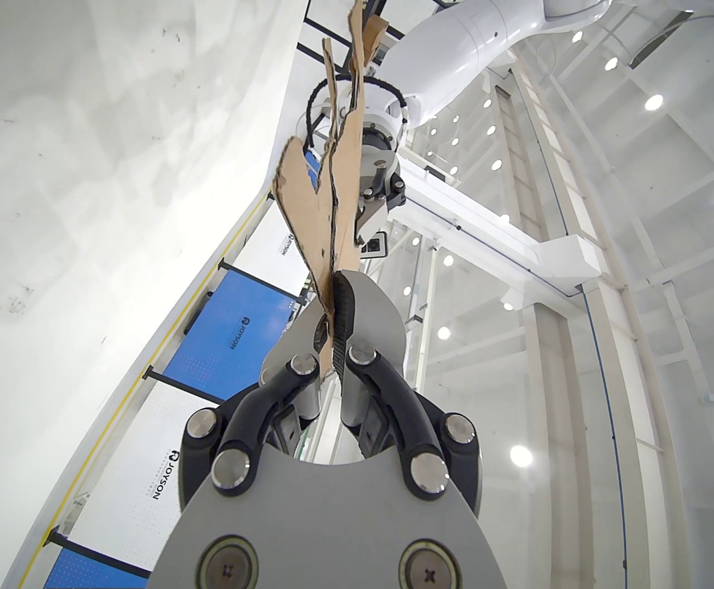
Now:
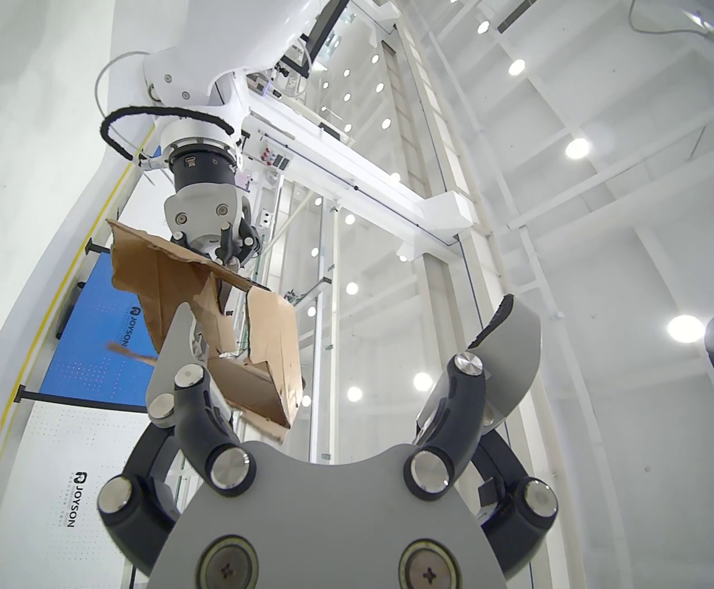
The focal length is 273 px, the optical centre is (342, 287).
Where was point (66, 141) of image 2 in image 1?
[249, 170]
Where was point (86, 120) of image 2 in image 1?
[263, 157]
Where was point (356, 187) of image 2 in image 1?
[458, 227]
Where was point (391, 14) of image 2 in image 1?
[507, 59]
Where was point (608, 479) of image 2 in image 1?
out of view
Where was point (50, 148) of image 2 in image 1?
[240, 174]
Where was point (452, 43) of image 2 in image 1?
[575, 83]
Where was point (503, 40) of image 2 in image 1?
[636, 76]
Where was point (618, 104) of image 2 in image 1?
out of view
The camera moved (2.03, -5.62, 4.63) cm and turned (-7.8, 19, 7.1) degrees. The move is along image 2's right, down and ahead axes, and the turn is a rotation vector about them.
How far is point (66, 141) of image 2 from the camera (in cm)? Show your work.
Same point in image 1: (249, 170)
Lens distortion: too large to triangulate
Depth by eye ≈ 40.3 cm
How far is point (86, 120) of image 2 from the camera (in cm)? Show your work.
Same point in image 1: (263, 157)
Lens distortion: too large to triangulate
Depth by eye ≈ 43.6 cm
